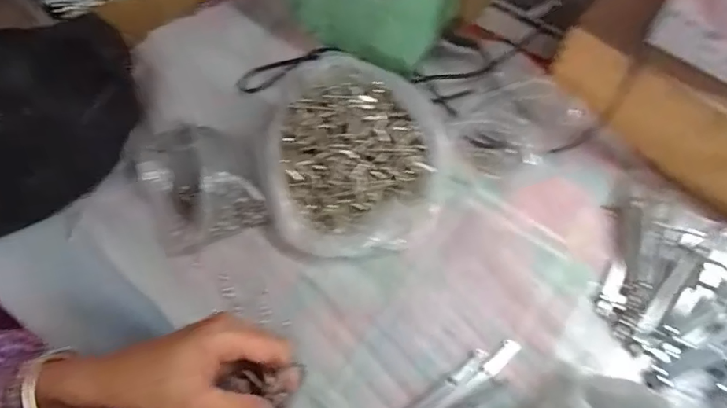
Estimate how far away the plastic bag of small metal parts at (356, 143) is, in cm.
44.8
